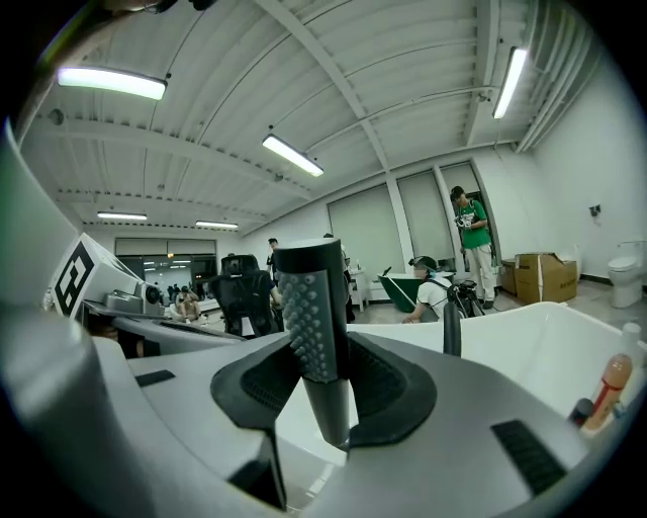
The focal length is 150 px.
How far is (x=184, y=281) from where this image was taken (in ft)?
13.55

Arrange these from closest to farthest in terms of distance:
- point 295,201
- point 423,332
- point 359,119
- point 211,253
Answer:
1. point 423,332
2. point 359,119
3. point 295,201
4. point 211,253

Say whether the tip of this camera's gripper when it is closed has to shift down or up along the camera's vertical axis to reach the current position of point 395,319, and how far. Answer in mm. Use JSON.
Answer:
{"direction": "down", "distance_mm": 944}

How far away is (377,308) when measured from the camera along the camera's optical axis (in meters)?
2.93

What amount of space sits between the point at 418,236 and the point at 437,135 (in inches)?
78.67

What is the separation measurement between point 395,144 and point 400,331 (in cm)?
303.0

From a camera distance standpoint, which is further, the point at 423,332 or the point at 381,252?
the point at 381,252

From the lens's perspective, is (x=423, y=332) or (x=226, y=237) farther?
(x=226, y=237)

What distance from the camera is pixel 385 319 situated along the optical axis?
2.33 meters

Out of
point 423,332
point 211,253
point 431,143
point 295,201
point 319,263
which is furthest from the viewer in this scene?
point 211,253

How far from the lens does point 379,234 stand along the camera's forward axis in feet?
10.82

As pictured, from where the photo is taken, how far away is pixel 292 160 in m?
2.02

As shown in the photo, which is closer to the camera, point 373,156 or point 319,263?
point 319,263

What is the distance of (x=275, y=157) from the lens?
228.7 cm

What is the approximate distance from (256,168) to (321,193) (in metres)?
1.69

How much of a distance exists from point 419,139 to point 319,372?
343.9 centimetres

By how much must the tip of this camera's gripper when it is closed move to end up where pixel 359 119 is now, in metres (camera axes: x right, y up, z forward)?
(0.444, 1.837, 1.440)

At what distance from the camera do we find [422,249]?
2840 millimetres

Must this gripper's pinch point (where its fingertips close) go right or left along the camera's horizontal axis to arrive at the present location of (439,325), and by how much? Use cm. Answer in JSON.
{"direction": "right", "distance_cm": 62.0}

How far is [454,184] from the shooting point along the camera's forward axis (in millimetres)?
2370

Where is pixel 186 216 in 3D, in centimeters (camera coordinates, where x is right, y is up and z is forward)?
(-396.8, 121.0, 339.4)

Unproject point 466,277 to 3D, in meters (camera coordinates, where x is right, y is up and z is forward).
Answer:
(2.705, -0.372, 2.305)

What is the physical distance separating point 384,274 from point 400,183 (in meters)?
2.08

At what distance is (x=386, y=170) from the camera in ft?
9.28

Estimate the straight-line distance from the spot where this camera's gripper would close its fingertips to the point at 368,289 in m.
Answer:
3.34

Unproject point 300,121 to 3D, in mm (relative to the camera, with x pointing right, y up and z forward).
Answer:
(-337, 1864, 1666)

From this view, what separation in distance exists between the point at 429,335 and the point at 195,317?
5.18 metres
